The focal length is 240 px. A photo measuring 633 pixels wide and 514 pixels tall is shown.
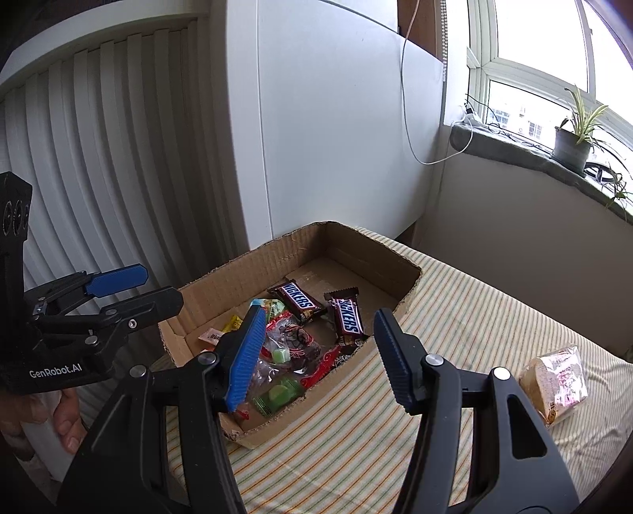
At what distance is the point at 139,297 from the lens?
0.111 meters

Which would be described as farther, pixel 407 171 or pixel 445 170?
pixel 445 170

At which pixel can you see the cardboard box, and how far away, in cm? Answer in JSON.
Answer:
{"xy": [222, 285], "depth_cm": 26.8}

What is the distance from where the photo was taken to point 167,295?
4.92 inches

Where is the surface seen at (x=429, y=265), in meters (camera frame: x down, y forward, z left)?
(0.024, 0.356, -0.177)

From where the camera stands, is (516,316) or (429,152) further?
(429,152)

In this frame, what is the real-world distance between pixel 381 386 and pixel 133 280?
248 millimetres

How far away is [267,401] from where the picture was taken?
18.7cm

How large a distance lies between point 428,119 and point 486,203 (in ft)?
0.983

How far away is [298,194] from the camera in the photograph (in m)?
0.319

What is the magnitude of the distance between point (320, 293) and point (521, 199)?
0.638 m

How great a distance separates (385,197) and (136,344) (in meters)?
0.603

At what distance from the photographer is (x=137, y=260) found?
306 millimetres

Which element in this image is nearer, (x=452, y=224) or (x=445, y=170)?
(x=445, y=170)

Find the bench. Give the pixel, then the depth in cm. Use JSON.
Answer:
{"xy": [455, 316], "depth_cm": 27.3}

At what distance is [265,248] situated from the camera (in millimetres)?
297

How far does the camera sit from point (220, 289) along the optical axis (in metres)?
0.266

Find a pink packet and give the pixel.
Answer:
(554,382)

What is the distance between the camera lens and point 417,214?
721mm

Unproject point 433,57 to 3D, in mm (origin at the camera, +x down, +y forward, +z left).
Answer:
(-504, 432, -303)
